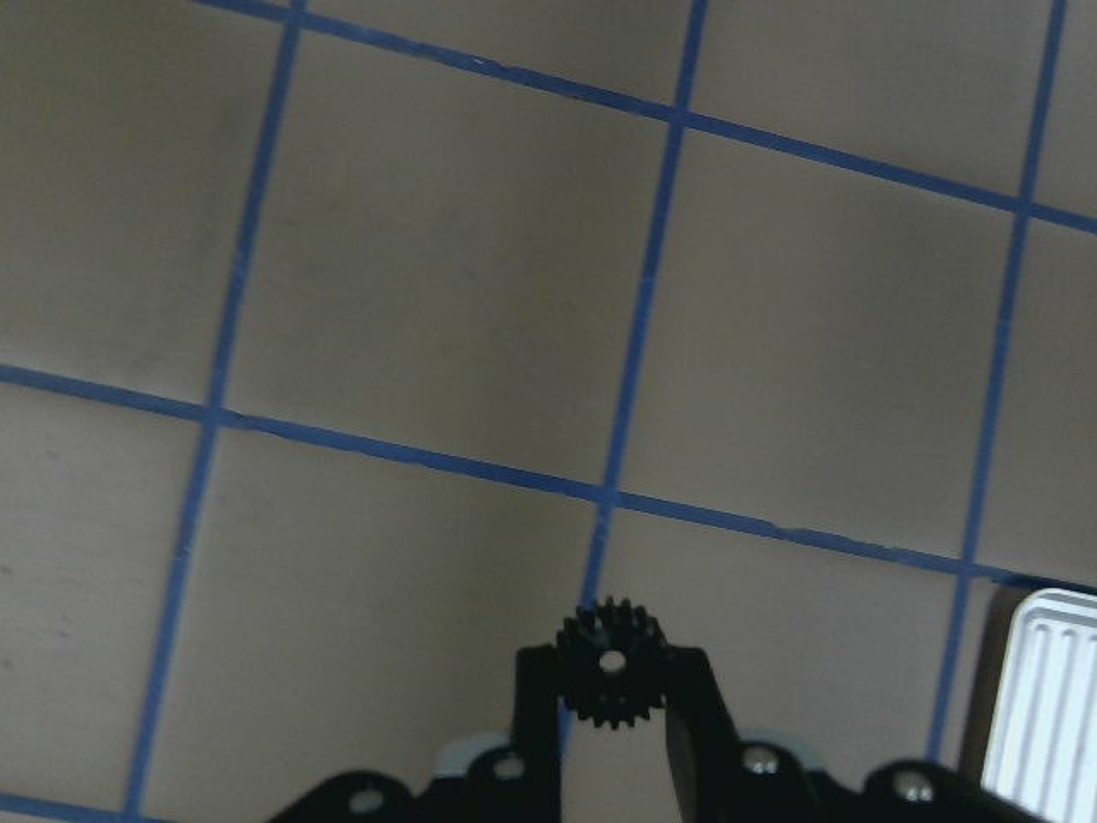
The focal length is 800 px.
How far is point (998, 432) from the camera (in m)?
0.514
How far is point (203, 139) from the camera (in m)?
0.465
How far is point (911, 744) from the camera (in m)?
0.507
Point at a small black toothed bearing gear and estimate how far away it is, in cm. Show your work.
Location: (611, 647)
Edge pixels: (611, 599), (611, 724)
Apparent size = 724 - 599 = 125 px
Real size ~ 2.3 cm
Depth = focal length * real size / apparent size = 800 * 2.3 / 125 = 14.7 cm
